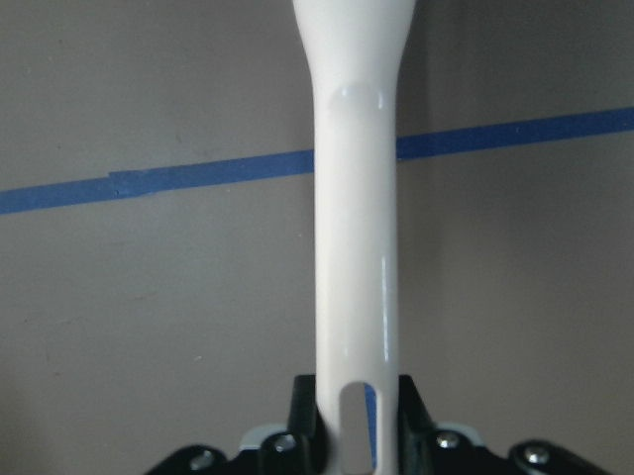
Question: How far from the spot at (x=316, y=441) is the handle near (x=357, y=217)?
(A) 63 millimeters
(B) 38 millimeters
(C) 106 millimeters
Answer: (A) 63 millimeters

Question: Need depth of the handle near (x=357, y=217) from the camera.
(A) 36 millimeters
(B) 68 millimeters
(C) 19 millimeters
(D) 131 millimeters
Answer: (D) 131 millimeters

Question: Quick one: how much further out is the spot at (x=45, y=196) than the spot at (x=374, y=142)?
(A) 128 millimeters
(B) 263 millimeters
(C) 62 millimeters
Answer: (C) 62 millimeters

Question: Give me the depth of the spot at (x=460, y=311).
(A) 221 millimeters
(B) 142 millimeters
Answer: (A) 221 millimeters

